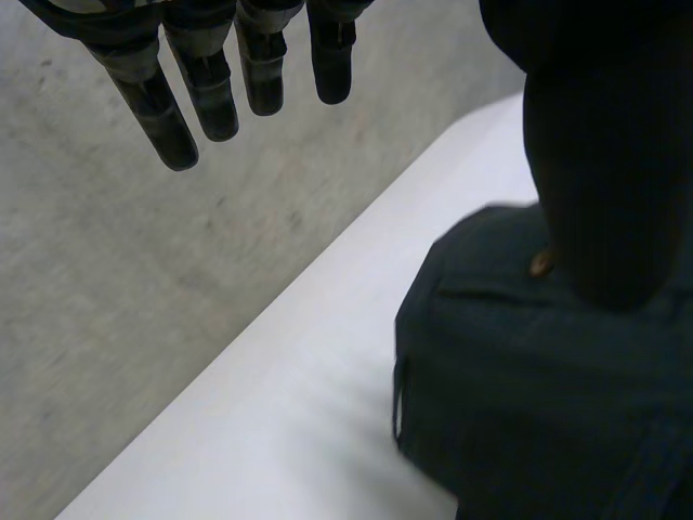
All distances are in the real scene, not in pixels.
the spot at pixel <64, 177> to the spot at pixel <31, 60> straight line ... 5.6 inches
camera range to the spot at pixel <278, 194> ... 26.9 inches
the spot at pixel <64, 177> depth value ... 20.8 inches
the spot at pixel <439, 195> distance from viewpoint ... 23.1 inches
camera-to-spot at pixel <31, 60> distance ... 20.1 inches
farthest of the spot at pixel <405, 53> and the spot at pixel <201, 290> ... the spot at pixel <405, 53>
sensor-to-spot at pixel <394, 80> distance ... 31.9 inches
